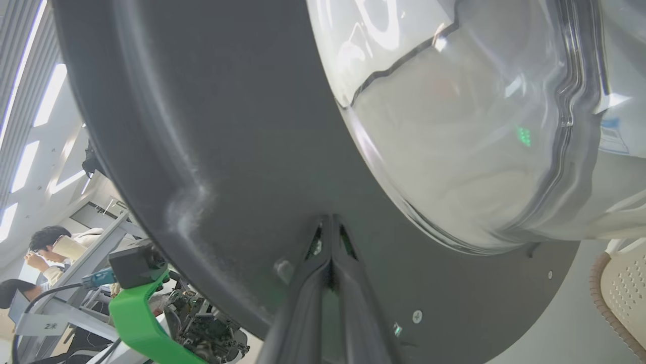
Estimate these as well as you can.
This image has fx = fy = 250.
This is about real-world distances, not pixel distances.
Input: Kindly provide the distance between point x=564, y=331 and point x=583, y=335.
Output: 25 millimeters
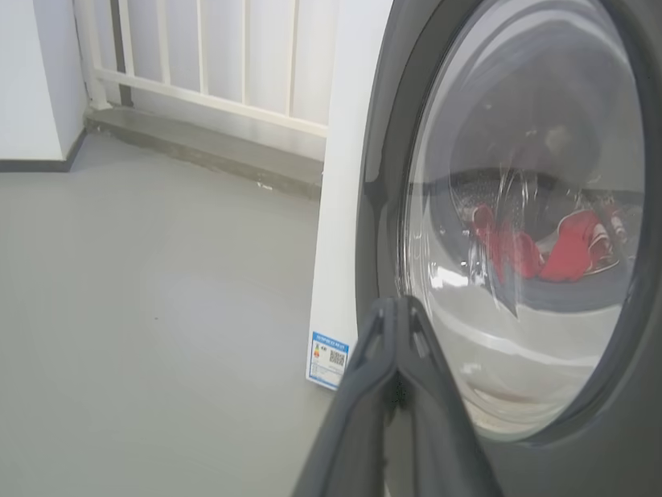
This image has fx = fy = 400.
Input: Kindly provide the distance between point x=191, y=354 and point x=218, y=130.
Output: 962 millimeters
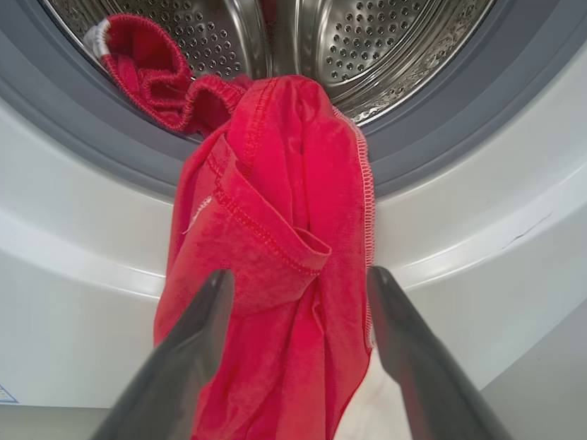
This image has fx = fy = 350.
Input: Kindly provide the distance between point x=87, y=103 and point x=365, y=17.
Output: 391 millimeters
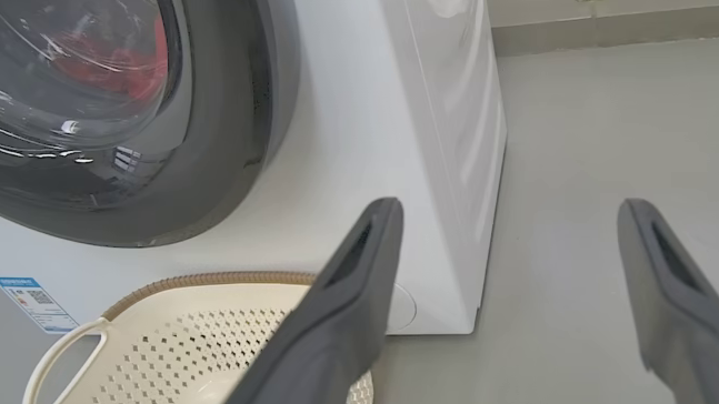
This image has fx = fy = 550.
Input: Kindly provide the distance between point x=567, y=26 and point x=319, y=179.
Output: 799 millimeters
